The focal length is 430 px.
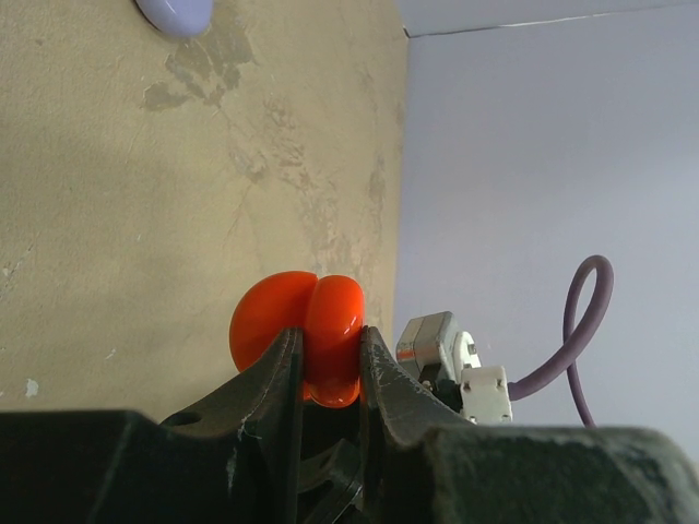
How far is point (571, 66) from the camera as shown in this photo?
706mm

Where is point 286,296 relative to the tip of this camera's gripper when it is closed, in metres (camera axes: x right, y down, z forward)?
(-0.017, -0.014, 0.009)

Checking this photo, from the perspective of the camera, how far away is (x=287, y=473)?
0.274 feet

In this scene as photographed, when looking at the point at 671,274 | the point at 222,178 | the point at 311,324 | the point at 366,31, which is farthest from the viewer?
the point at 671,274

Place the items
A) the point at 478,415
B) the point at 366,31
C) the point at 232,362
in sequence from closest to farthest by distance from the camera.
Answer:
the point at 478,415 < the point at 232,362 < the point at 366,31

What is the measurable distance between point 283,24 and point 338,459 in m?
0.324

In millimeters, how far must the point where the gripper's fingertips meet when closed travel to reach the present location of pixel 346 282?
20

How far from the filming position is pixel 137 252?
0.215 m

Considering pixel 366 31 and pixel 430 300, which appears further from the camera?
pixel 430 300

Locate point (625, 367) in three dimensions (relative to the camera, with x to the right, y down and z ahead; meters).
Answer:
(0.430, 0.162, 0.668)

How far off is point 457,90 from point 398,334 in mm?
455

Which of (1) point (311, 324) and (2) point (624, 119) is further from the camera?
(2) point (624, 119)

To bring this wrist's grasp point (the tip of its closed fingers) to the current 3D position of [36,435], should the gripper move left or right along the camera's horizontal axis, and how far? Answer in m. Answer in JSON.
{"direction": "left", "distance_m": 0.016}

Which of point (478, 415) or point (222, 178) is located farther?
point (222, 178)

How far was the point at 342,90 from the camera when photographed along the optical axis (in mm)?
473

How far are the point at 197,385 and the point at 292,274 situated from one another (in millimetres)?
144

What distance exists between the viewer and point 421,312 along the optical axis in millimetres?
769

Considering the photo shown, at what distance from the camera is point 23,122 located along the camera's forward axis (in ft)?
0.527

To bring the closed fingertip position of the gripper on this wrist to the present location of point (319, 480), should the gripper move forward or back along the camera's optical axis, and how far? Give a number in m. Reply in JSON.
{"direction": "forward", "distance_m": 0.037}

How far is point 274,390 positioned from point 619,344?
737 mm

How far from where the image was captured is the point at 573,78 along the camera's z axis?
704 mm

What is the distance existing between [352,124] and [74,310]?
0.392 m

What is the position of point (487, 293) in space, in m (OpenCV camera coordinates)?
(0.230, 0.047, 0.735)

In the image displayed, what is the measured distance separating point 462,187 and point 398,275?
0.195 meters

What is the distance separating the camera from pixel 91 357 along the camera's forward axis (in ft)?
0.633

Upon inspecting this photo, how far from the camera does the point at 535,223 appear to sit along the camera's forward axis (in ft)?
2.345

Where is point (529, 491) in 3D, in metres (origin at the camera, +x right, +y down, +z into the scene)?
(0.012, 0.016, 0.030)
